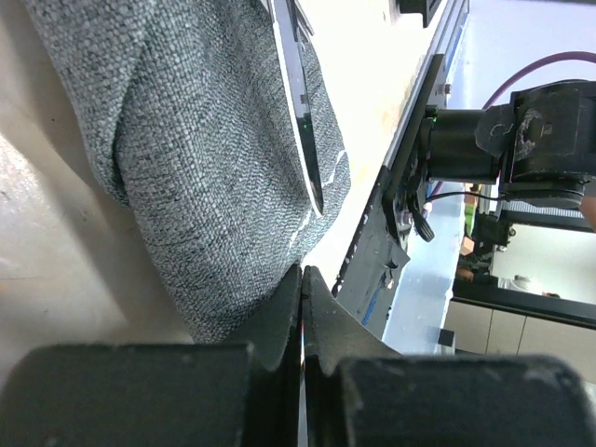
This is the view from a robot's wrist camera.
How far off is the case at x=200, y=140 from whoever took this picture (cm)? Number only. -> 9.3
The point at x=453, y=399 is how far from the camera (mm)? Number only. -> 31
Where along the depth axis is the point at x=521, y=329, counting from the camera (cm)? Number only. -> 356.7
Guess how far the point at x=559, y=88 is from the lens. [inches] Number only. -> 10.9
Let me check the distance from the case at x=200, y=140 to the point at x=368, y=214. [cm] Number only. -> 19.0
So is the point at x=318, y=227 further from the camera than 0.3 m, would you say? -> nope
